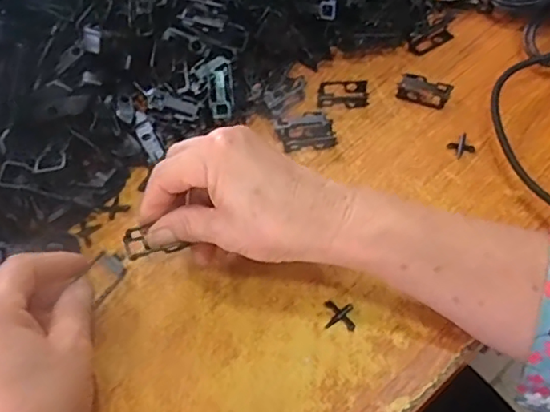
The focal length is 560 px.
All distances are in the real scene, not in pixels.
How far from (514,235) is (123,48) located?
327mm

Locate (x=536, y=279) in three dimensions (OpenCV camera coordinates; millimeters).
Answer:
(135, 38, 289)

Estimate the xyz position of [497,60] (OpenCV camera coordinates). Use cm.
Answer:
(17.9, -11.7, 45.1)

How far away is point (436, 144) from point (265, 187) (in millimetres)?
170

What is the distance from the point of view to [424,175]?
15.68 inches

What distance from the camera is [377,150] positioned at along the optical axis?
16.39 inches

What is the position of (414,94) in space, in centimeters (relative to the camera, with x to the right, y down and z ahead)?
(10.8, -8.6, 43.3)

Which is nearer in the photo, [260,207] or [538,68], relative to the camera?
[260,207]

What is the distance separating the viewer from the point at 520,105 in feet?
1.39

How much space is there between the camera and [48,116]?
1.368ft

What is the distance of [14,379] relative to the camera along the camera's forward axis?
0.871 ft

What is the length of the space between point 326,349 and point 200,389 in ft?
0.26

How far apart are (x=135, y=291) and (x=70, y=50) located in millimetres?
212

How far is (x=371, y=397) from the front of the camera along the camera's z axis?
0.32m

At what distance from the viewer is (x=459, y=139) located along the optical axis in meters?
0.41

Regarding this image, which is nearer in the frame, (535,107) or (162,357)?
(162,357)

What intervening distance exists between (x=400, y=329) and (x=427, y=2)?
0.956 ft

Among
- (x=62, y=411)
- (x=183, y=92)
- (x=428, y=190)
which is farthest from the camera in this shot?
(x=183, y=92)

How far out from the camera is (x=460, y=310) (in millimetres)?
301

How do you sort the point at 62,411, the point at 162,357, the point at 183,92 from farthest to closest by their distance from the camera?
the point at 183,92 → the point at 162,357 → the point at 62,411

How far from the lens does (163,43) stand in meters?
0.44

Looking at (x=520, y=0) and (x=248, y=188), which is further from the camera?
(x=520, y=0)

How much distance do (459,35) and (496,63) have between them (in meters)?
0.04
